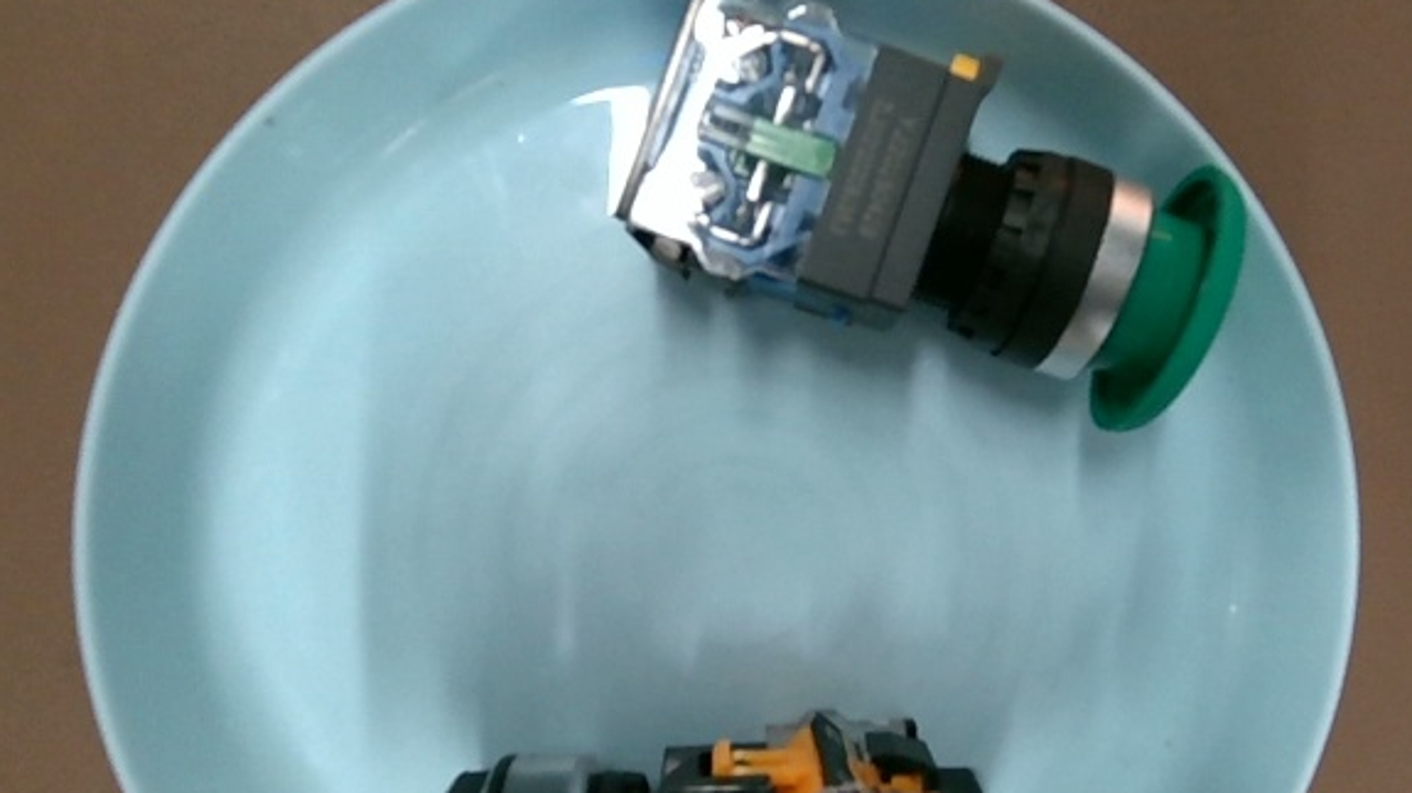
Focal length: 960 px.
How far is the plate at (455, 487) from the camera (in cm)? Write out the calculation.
Real span ≈ 17.8 cm
Opposite edges: (85, 435), (1345, 419)
Apparent span = sqrt((1345 - 85)^2 + (435 - 419)^2) = 1260 px
Depth = focal length * real span / apparent span = 960 * 17.8 / 1260 = 13.6 cm
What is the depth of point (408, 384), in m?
0.149
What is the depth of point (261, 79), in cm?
14.7
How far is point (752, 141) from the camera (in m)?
0.122
